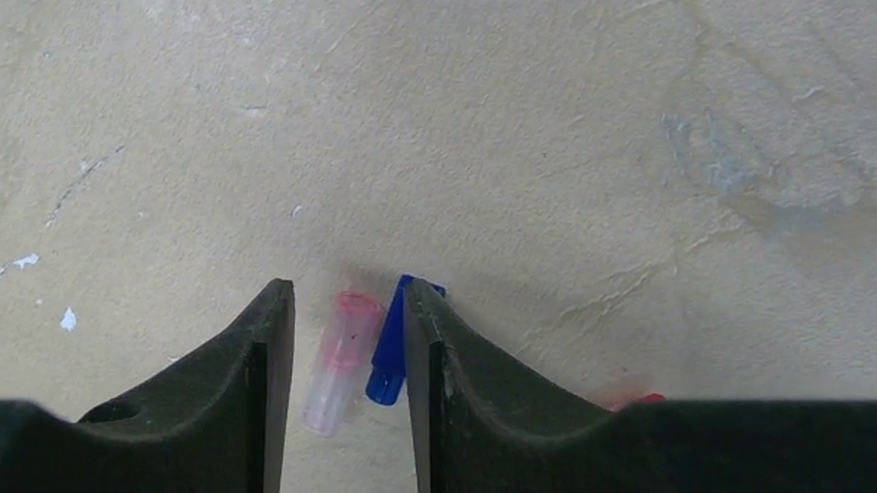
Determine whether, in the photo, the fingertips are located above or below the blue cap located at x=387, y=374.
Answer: Above.
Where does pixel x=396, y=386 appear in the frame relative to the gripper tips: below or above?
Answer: Below.
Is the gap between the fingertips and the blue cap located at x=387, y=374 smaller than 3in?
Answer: Yes.
